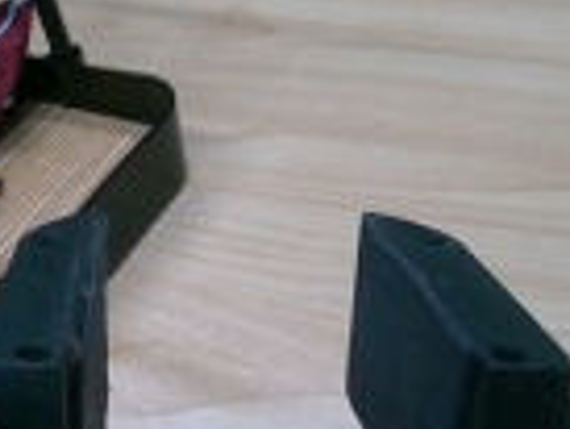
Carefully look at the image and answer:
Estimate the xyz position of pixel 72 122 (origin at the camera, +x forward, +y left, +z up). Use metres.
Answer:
(0.314, 0.075, 0.032)

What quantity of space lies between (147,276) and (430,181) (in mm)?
92

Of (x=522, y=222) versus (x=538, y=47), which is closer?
(x=522, y=222)

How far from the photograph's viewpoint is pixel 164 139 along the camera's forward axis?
278mm

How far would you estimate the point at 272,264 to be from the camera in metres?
0.27

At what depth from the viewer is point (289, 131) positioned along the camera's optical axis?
312mm

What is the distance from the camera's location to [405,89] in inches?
12.67

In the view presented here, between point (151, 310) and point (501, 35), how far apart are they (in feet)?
0.55

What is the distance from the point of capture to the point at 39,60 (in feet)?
1.02

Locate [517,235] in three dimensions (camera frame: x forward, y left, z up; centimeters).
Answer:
(26.6, -6.4, -0.6)

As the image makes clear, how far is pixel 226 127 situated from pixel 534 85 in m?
0.10

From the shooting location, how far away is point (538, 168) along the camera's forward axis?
0.29m

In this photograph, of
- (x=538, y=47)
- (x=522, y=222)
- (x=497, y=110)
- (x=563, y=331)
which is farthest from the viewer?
(x=538, y=47)

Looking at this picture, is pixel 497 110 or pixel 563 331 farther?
pixel 497 110

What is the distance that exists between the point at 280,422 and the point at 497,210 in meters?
0.09

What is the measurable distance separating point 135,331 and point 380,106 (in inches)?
4.72

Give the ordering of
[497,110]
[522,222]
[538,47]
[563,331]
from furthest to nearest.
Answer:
[538,47] → [497,110] → [522,222] → [563,331]

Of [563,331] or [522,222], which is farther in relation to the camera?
[522,222]

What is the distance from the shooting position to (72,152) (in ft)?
0.99

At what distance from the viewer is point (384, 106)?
12.46 inches

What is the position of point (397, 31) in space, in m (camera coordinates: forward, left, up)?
(0.350, -0.040, 0.068)

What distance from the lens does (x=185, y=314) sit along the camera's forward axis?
25.7 cm

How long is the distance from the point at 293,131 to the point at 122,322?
95 mm
